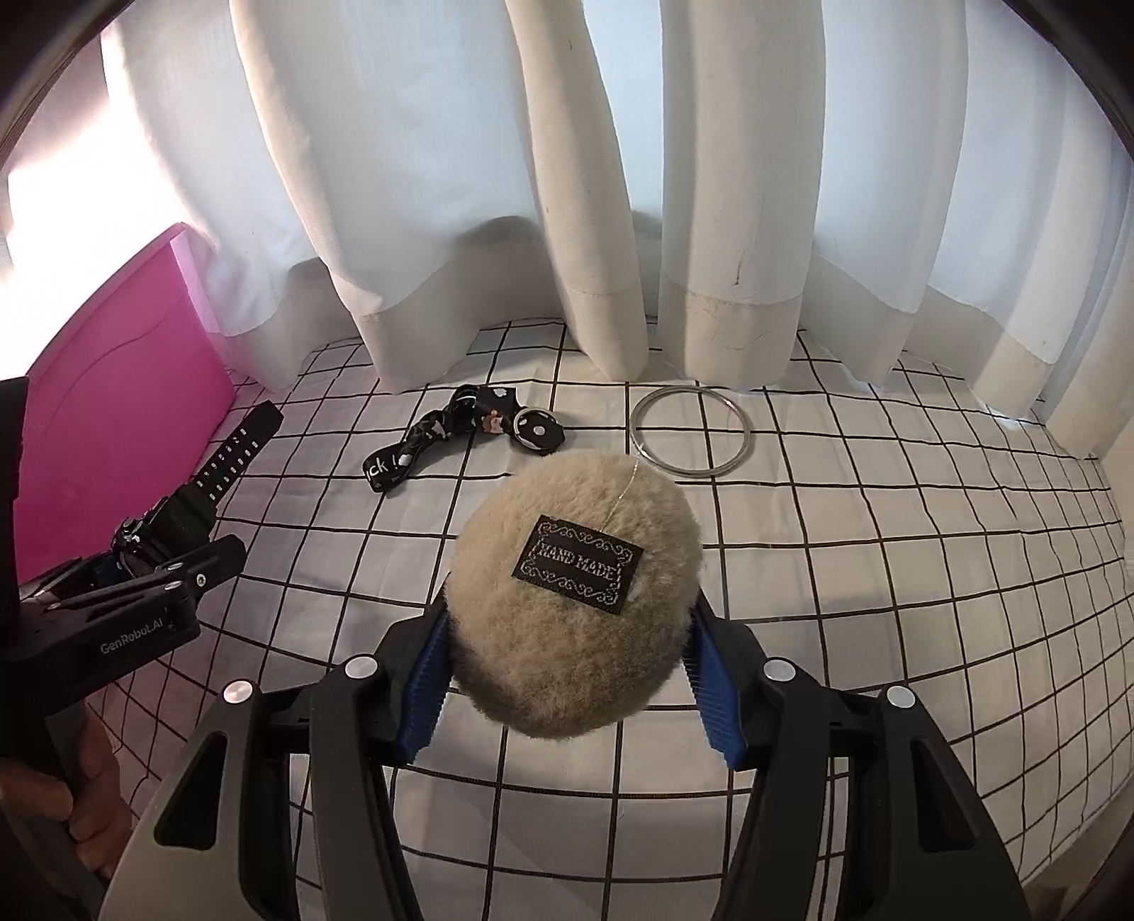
### In the frame, is the black grid located at (915, 535) to the right or to the left of the fluffy beige ball located at (553, 667)?
right

### Depth check: is the black grid located at (915, 535) closer to or farther from the camera than the fluffy beige ball located at (553, 667) is? Answer closer or farther.
farther

### Is the fluffy beige ball located at (553, 667) narrow enough for the robot's fingers, which open to 4 centimetres? (Y/N)
N

